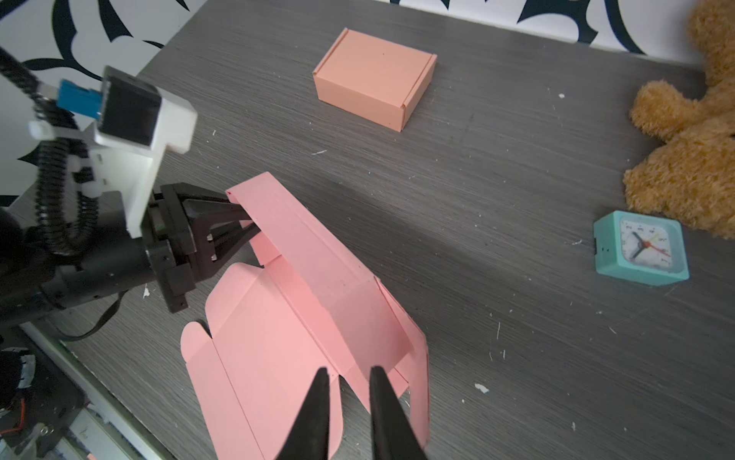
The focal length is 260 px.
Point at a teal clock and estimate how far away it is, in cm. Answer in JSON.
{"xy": [639, 243], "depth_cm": 25.9}
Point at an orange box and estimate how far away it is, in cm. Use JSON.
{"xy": [371, 74], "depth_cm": 36.9}
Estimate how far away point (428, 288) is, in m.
0.30
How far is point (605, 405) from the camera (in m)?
0.24
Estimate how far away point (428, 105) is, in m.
0.39
